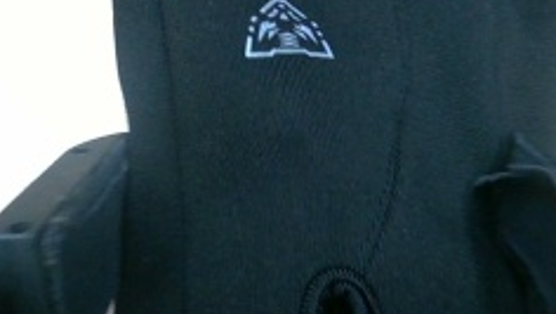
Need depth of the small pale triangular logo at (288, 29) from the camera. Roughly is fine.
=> The small pale triangular logo at (288, 29) sits about 10cm away.
